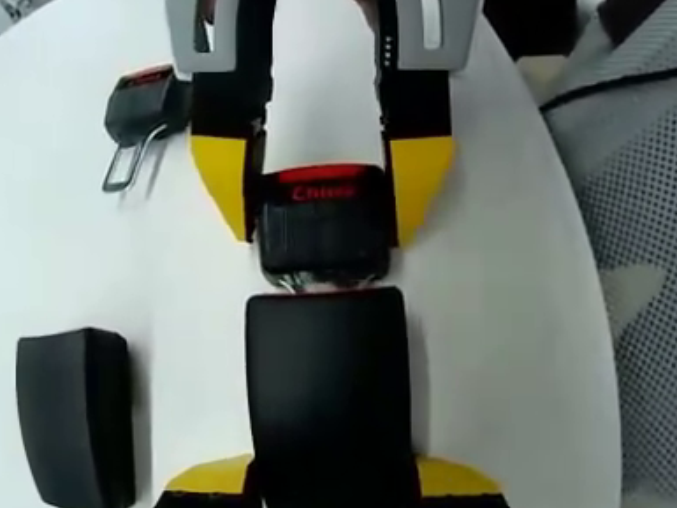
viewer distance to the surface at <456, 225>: 15 cm
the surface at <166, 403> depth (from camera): 12 cm
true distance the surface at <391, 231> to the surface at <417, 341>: 4 cm
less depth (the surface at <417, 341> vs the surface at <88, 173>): the surface at <417, 341>
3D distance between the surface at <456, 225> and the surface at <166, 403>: 14 cm
